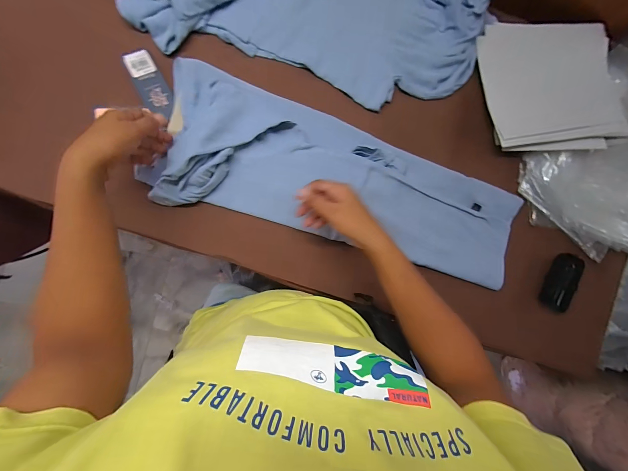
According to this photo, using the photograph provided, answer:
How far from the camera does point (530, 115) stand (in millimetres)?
632

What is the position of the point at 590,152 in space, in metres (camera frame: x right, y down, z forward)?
(0.534, -0.160, 0.535)

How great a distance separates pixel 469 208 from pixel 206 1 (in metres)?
0.57

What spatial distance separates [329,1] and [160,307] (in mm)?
1265

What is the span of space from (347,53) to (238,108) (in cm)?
22.5

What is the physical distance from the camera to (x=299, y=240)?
48.8 cm

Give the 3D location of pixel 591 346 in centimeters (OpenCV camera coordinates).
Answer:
(56.7, 22.7, 56.7)

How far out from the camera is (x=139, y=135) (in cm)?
34.2

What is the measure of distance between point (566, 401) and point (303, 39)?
1.50m

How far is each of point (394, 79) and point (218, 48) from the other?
30.3cm

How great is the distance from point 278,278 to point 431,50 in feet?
1.64

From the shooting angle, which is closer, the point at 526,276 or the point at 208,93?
the point at 208,93

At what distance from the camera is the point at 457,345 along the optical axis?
32.0cm

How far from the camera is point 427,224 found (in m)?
0.52

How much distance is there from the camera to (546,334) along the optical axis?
553 mm

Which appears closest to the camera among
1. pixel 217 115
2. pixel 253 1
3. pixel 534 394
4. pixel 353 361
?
pixel 353 361

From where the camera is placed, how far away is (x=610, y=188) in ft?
1.69

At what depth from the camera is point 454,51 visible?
20.09 inches

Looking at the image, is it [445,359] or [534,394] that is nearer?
[445,359]

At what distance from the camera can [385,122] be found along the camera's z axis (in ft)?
1.93

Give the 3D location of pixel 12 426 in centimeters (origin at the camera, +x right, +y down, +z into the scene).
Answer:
(-17.3, 11.0, 15.9)

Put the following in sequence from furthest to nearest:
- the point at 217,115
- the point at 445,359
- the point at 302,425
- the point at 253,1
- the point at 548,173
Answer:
1. the point at 548,173
2. the point at 253,1
3. the point at 217,115
4. the point at 445,359
5. the point at 302,425

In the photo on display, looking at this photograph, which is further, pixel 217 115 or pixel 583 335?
pixel 583 335
